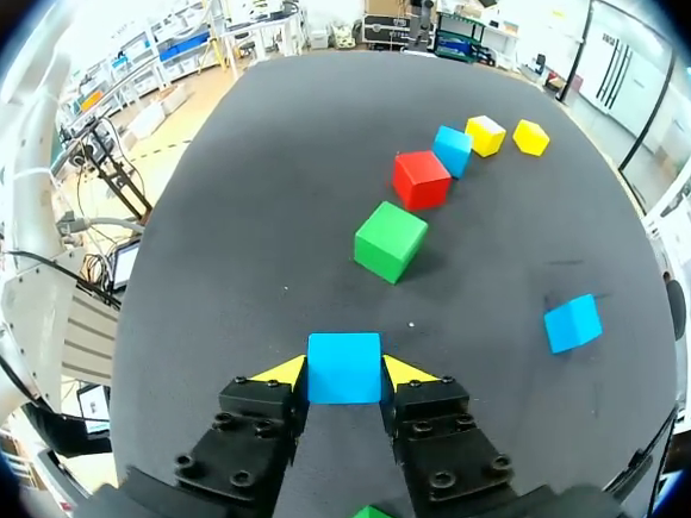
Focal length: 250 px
Would a stick that only spans the distance from the camera to the green cube seen at (x=388, y=239) be long enough to touch the yellow cube seen at (x=529, y=136) from the camera?
=> no
If someone said the blue cube seen at (x=343, y=360) is farther from the camera than the yellow cube seen at (x=529, y=136), would they be wrong or right?
=> wrong
If the yellow cube seen at (x=529, y=136) is towed to the right on screen, is it being pulled toward the red cube seen at (x=421, y=178)?
=> no
Which way would a fan aimed from the yellow cube seen at (x=529, y=136) at the green cube seen at (x=388, y=239) push the air, right or left as seen by the camera?
=> left
